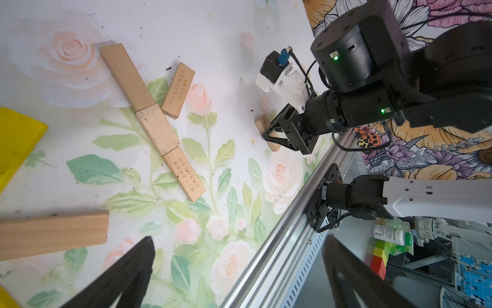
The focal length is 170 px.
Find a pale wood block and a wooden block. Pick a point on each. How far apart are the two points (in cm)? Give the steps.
Pale wood block: pixel (115, 56), depth ~ 20.4 cm
Wooden block: pixel (52, 231), depth ~ 16.3 cm
Offset across the image ~ 17.9 cm
Depth offset = 20.4 - 16.3 = 4.1 cm
Distance = sqrt(offset across the image**2 + depth offset**2) = sqrt(17.9**2 + 4.1**2) = 18.4 cm
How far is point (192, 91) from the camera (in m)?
0.275
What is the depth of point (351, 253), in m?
0.078
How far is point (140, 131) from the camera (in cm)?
22.6
